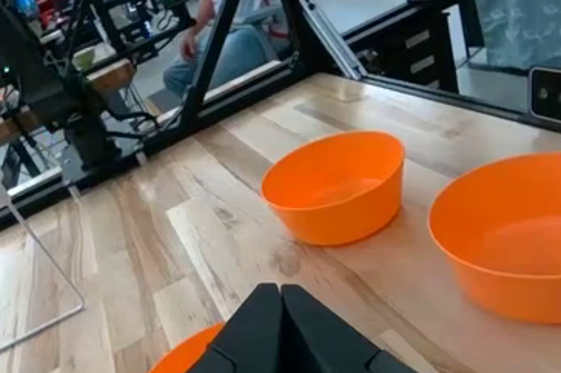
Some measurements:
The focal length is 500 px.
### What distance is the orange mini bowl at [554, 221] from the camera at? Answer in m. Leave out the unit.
0.327

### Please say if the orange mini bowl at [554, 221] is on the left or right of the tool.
right

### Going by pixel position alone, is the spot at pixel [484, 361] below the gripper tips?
yes

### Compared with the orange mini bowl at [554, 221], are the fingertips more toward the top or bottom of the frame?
bottom

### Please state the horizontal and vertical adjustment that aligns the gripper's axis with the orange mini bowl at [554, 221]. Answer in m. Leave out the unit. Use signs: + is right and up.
[0.195, -0.054]

